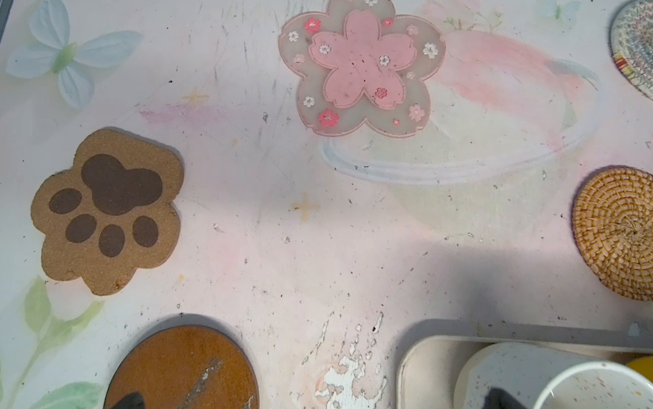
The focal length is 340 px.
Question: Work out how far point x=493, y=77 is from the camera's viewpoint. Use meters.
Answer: Looks like 0.327 m.

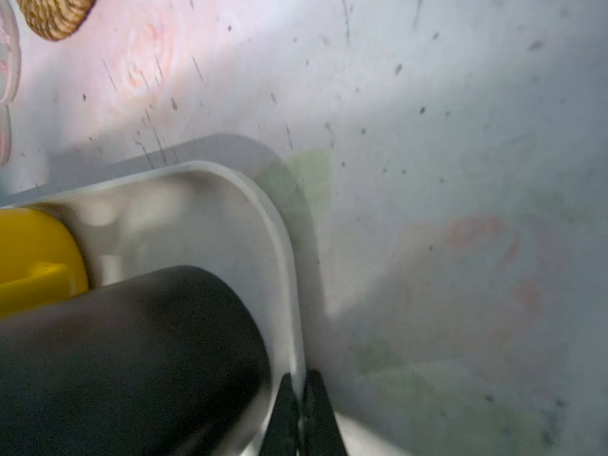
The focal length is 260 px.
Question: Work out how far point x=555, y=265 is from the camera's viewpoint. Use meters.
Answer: Looks like 0.062 m.

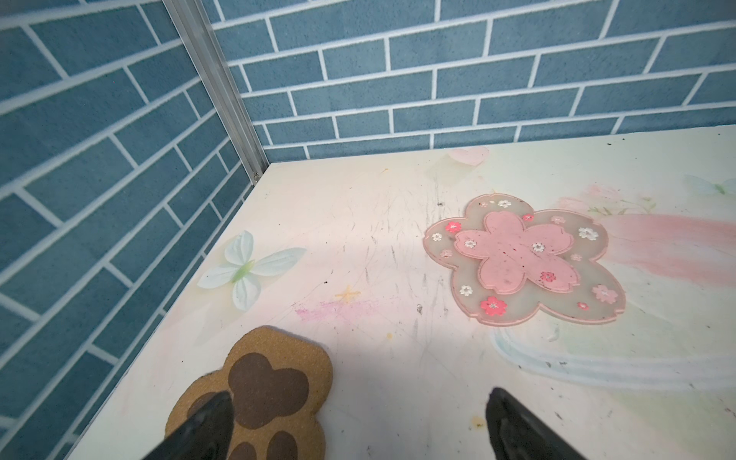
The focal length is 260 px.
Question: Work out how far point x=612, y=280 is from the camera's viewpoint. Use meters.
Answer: Looks like 0.203 m.

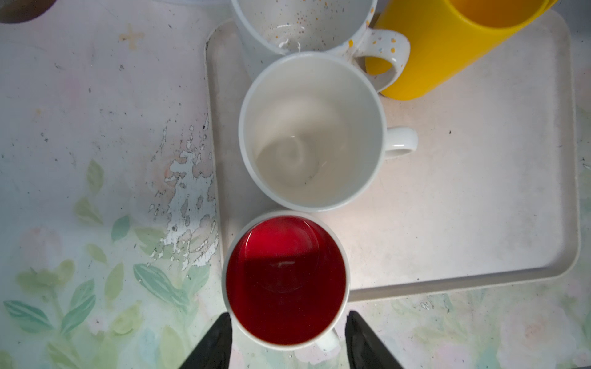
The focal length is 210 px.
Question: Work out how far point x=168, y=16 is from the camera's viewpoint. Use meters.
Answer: Looks like 0.203 m.

